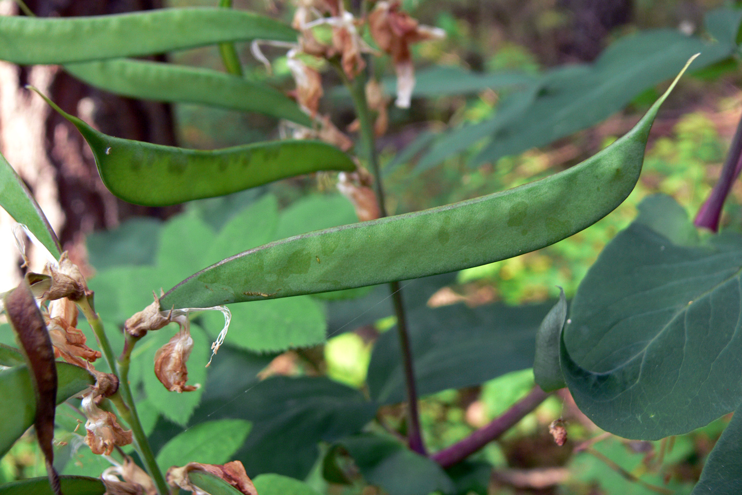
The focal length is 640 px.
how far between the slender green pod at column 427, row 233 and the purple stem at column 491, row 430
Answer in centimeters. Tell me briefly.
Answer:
~5.2 cm
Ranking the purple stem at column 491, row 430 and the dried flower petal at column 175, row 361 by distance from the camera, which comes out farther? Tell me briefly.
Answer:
The more distant is the purple stem.
